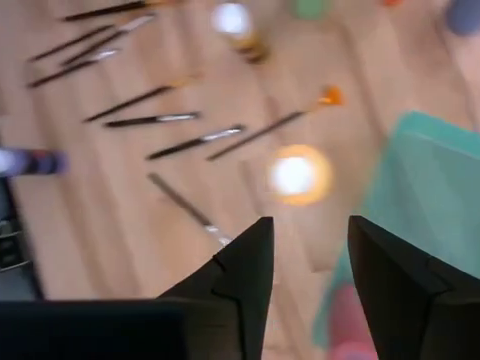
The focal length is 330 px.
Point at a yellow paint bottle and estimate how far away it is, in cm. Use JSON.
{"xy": [232, 18], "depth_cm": 29.6}
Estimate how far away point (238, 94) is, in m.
0.400
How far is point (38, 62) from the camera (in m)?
0.439
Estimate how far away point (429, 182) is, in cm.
37.0
